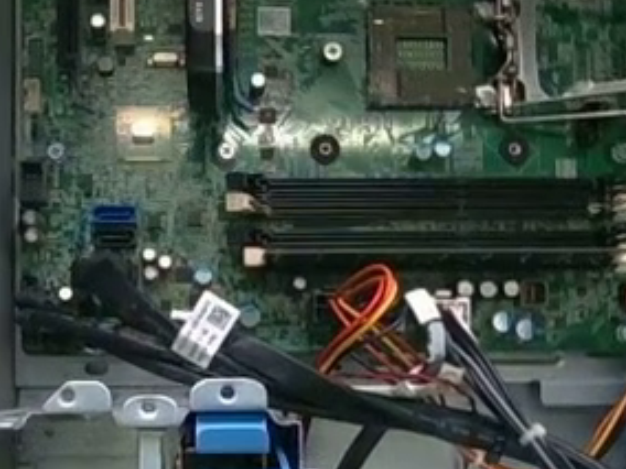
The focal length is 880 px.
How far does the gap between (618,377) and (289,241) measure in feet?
0.478

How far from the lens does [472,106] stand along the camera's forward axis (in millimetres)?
363

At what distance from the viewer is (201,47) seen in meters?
0.285

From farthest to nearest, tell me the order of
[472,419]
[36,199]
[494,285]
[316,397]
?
[494,285]
[36,199]
[472,419]
[316,397]

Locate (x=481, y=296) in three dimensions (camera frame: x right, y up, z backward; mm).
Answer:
(65, -25, -348)

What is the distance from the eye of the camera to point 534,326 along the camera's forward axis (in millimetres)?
351

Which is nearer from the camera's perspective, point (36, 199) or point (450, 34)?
point (36, 199)

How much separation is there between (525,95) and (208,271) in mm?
142

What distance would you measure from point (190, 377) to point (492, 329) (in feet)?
0.434

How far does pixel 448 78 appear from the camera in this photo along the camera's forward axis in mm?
362

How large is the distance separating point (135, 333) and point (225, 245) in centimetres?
7.1

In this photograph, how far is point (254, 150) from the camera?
350 mm

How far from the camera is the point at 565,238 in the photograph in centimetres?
34.8

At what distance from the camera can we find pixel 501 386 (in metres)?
0.293

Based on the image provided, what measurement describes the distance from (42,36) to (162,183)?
75 mm

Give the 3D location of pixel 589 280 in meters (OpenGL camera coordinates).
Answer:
(0.108, -0.019, -0.359)

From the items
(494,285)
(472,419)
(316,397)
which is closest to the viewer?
(316,397)

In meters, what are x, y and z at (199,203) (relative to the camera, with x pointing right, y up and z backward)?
(-0.045, 0.012, -0.344)

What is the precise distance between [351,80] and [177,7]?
74mm

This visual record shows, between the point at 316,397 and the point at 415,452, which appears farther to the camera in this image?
the point at 415,452

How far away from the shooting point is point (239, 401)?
0.193 metres

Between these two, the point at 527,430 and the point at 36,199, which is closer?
the point at 527,430

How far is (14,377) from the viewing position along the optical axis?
1.065 feet
